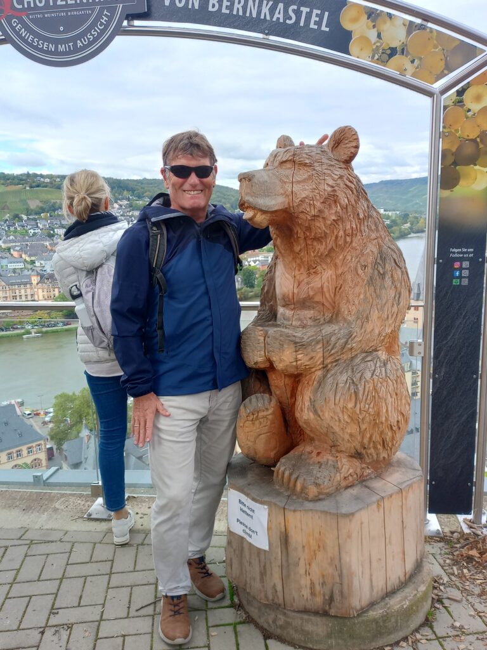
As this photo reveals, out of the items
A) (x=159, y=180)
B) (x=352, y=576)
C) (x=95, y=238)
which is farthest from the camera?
(x=159, y=180)

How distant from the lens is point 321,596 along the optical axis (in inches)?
80.4

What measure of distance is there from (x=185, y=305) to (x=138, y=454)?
6.51ft

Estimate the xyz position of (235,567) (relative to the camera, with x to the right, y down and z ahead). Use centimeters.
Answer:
(-4, 115, 229)

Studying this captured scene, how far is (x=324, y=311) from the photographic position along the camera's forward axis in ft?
6.95

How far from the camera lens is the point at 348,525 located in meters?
1.95

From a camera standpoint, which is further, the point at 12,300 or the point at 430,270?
the point at 12,300

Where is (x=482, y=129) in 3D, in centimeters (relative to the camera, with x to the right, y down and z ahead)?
(131, -107, 265)

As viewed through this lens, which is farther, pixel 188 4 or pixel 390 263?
pixel 188 4

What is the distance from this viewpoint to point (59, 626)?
2.36 m

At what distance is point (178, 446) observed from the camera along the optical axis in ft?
6.95

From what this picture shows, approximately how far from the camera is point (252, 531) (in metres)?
2.14

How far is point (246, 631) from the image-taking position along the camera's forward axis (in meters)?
2.26

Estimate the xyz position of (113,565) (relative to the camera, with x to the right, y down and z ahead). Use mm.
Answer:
(-762, 1403, 2822)

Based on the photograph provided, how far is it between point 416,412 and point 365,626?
1.51 metres

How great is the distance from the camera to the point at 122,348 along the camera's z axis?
2012 millimetres

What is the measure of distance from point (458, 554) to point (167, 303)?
2287 millimetres

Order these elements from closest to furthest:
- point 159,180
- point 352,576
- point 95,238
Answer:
point 352,576 < point 95,238 < point 159,180

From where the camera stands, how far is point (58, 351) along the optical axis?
343cm

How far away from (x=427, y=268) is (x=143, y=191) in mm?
1849

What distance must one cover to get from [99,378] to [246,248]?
45.5 inches

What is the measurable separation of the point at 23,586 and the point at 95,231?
199cm

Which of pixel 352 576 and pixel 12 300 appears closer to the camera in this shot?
pixel 352 576
